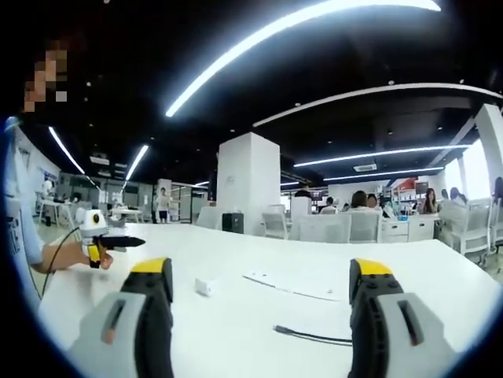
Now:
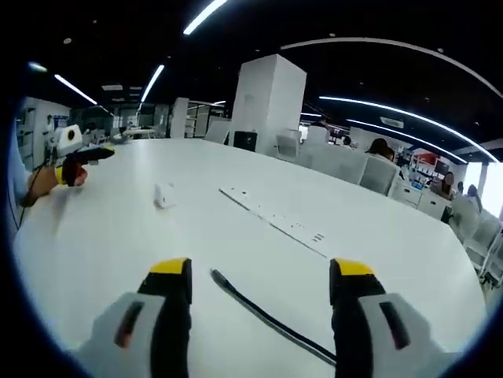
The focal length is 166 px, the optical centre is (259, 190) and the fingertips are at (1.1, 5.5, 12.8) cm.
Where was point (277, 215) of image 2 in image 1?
[295, 285]
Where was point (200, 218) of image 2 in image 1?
[243, 299]
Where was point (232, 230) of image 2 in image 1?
[271, 302]
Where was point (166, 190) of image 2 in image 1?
[209, 283]
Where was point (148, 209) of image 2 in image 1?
[195, 298]
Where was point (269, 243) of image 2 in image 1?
[300, 304]
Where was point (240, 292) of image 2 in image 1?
[297, 332]
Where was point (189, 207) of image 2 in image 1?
[228, 292]
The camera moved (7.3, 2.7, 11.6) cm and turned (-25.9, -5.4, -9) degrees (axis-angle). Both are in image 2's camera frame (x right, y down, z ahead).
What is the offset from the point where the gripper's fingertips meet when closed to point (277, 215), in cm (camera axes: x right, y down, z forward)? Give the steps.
Same point in image 1: (295, 285)
Lens distortion: too large to triangulate
Depth ≈ 31.7 cm
Right of the camera = (x − centre x) × depth ÷ focal length = (277 − 259) × 31.7 ÷ 166 = 3.4 cm
Down from the camera = (y − centre y) × depth ÷ focal length = (215 − 190) × 31.7 ÷ 166 = 4.8 cm
From the fingertips = (right, down, depth) − fingertips = (3.4, 4.8, 31.7) − (1.1, 5.5, 12.8) = (2.3, -0.7, 18.9) cm
Would the fingertips close on that exact spot? no
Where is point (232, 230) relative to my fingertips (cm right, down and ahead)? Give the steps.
Same point in image 1: (271, 302)
Lens distortion: large, but it has little effect on this depth
Without the rotation = (271, 302) rotated by (25.9, 5.4, 9) degrees = (274, 216)
Disparity in x = 274 − 232 = 42 px
Pixels from centre = 274 − 259 = 15 px
Depth = (focal length × move right − pixels from centre × move ahead) ÷ disparity = (166 × 7.3 − 15 × 11.6) ÷ 42 = (1211.8 − 174) ÷ 42 = 1037.8 ÷ 42 = 24.7 cm
Right of the camera ≈ -4.3 cm
Down from the camera ≈ 6.1 cm
From the fingertips = (right, down, depth) − fingertips = (-4.3, 6.1, 24.7) − (1.1, 5.5, 12.8) = (-5.4, 0.6, 11.9) cm
Would the fingertips close on that exact spot? no
